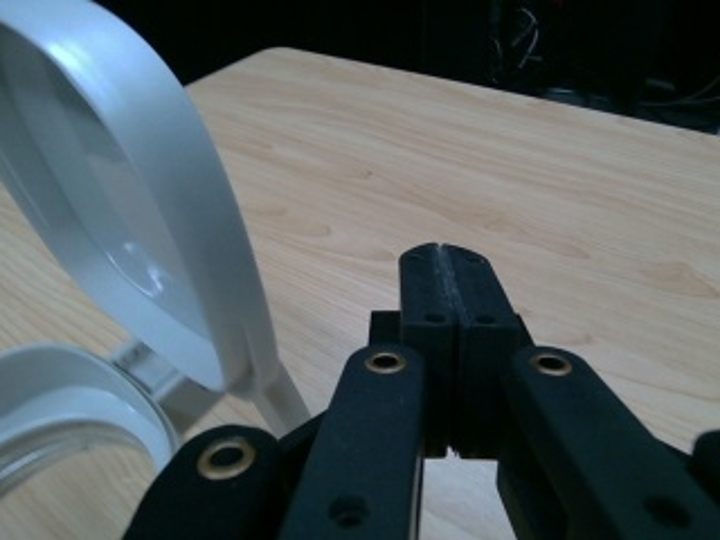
Camera distance of point column 439, row 439 in centimeters? Roughly is fine.
Answer: 8 cm
How far is point column 673, row 358 from where the picture was taken in centimeters? Roughly is fine.
Answer: 22 cm
Point column 439, row 439 and point column 250, row 149: distance in centimeters? Roughly is fine.
Answer: 37 cm
Of point column 399, row 352 and point column 250, row 149, which sits deeper in the scene?
Answer: point column 250, row 149
